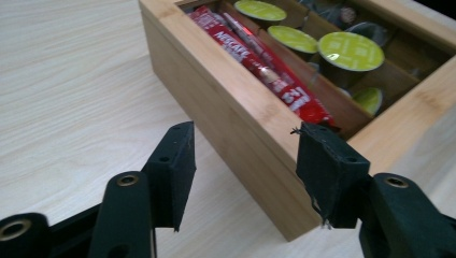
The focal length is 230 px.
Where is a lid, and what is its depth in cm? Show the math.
Location: (347, 49)
Opposite edges: (319, 43), (382, 59)
Size in pixels = √((382 − 319)² + (59 − 43)²) = 65 px
Physical size ≈ 5.3 cm
Depth = focal length × physical size / size in pixels = 230 × 5.3 / 65 = 18.8 cm
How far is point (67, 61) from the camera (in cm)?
27.5
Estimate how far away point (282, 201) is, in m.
0.158
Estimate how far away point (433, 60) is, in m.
0.226
